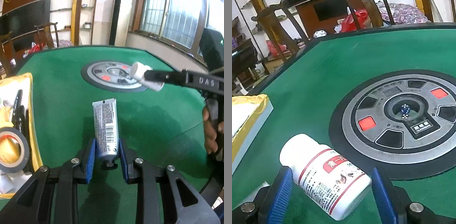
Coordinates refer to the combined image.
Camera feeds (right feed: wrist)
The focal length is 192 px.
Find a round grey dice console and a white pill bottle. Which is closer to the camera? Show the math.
Round grey dice console: at (406, 124), depth ≈ 23.6 cm
White pill bottle: at (325, 173), depth ≈ 10.6 cm
Compare the depths: 10.6 < 23.6
Closer: white pill bottle
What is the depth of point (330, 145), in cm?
25.9
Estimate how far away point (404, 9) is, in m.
1.55
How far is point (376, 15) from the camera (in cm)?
130.5
